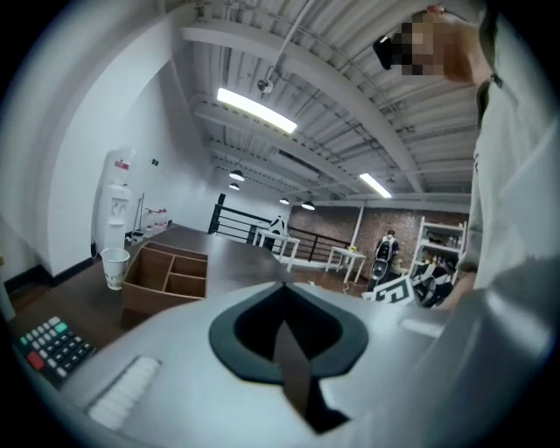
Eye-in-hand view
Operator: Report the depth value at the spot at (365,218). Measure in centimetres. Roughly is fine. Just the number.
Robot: 387
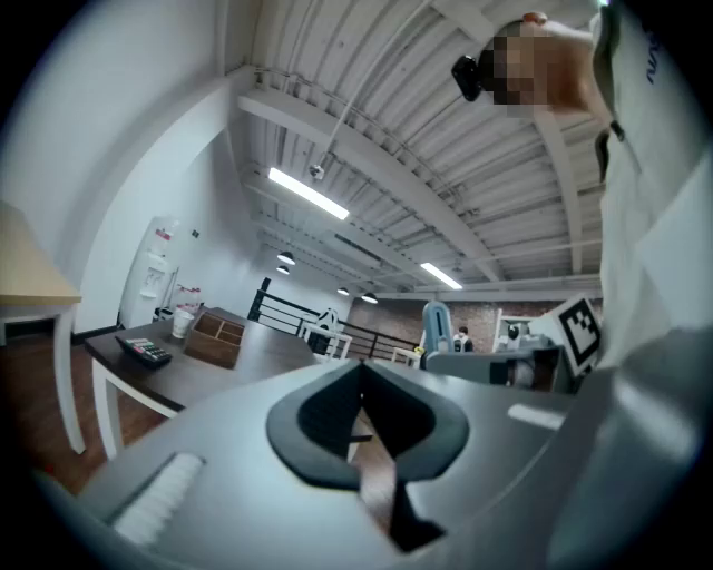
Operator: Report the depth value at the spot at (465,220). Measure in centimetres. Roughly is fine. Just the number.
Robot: 219
